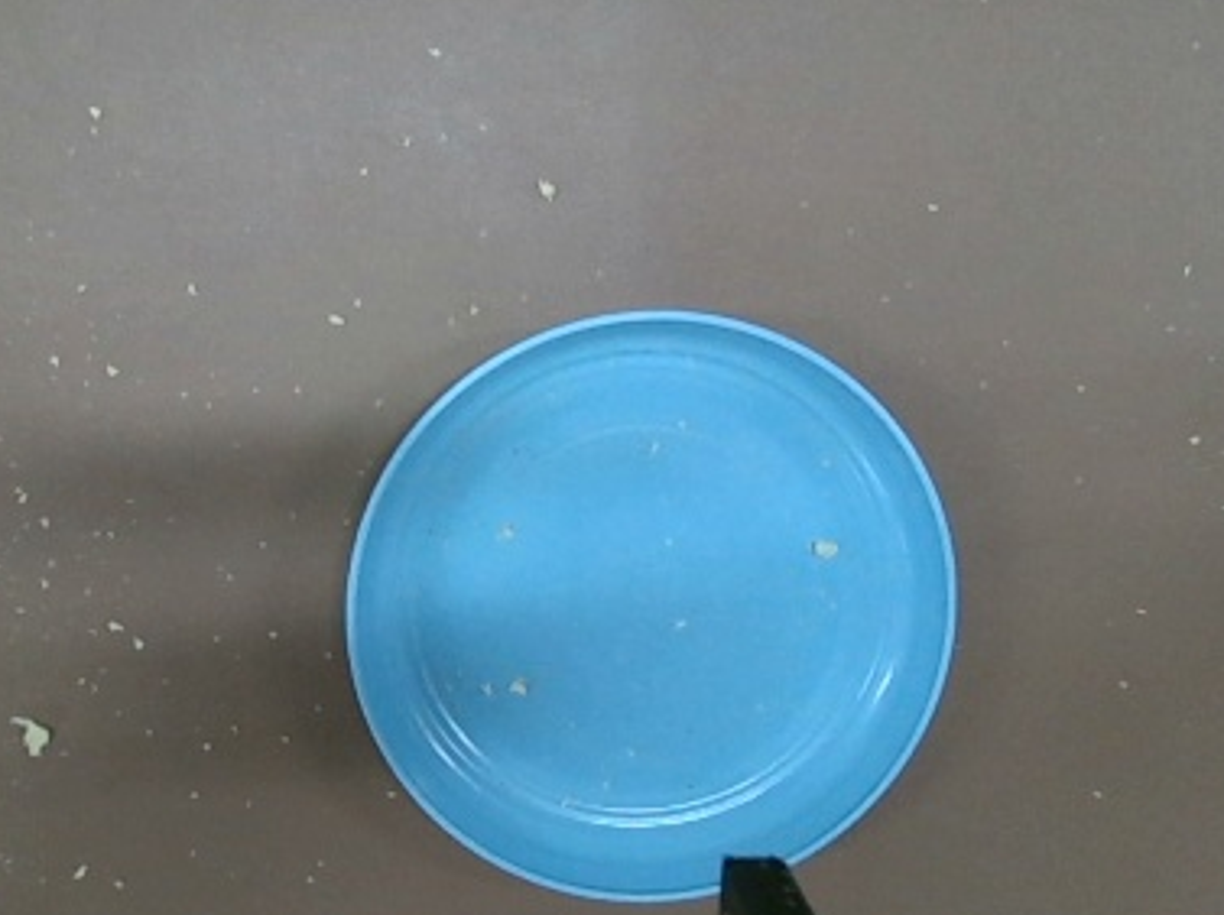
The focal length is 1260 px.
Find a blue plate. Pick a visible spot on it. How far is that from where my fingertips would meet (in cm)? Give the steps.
Where the fingertips would meet: pixel (353, 881), depth: about 16.4 cm
Blue plate: pixel (657, 562), depth: about 42.5 cm
Ahead = object depth - fingertip depth = 42.5 - 16.4 = 26.1 cm
Right of the fingertips: about 8.6 cm
Down from the fingertips: about -0.9 cm
Straight-line distance = sqrt(ahead^2 + right^2 + down^2) = sqrt(26.1^2 + 8.6^2 + (-0.9)^2) = 27.5 cm
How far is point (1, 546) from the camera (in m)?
0.42
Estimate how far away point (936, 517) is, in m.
0.41
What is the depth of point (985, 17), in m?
0.41
